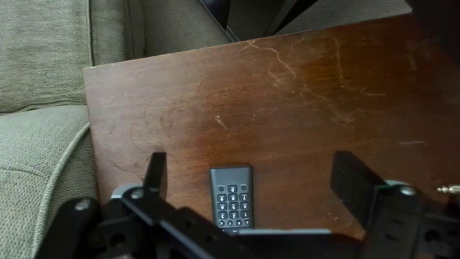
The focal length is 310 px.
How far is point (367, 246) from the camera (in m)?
0.08
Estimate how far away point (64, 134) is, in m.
0.40
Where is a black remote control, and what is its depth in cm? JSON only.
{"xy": [233, 206], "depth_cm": 35.3}
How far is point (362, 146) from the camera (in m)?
0.37
